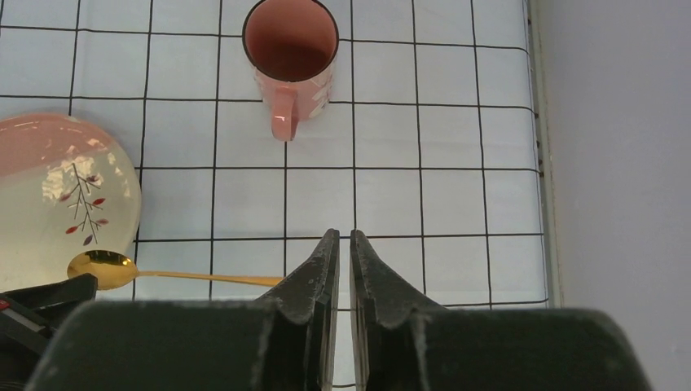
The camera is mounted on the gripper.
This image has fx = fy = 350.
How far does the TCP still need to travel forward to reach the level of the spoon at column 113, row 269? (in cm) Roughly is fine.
9 centimeters

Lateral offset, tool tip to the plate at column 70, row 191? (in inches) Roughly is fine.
left 12 inches

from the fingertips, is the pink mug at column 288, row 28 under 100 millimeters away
no

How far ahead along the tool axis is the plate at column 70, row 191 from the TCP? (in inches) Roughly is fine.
6 inches

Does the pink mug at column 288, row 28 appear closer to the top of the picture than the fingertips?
yes

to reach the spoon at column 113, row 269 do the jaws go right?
no

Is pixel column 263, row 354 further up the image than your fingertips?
no

